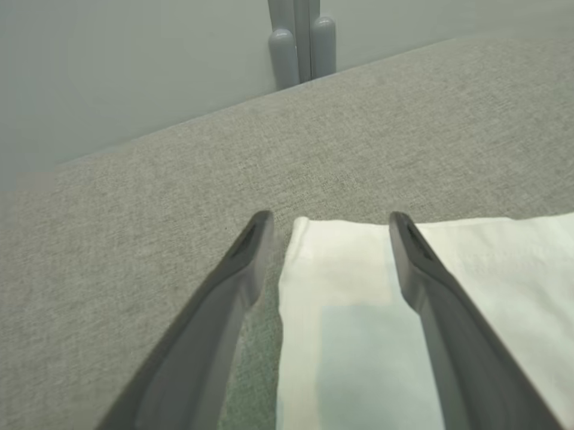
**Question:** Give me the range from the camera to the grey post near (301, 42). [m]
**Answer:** 0.43

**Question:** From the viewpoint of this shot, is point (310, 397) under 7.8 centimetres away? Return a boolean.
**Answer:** false

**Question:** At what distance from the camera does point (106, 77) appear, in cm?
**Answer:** 40

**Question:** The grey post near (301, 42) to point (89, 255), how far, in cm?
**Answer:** 42

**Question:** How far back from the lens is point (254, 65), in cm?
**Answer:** 45

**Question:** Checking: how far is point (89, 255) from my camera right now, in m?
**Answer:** 0.15

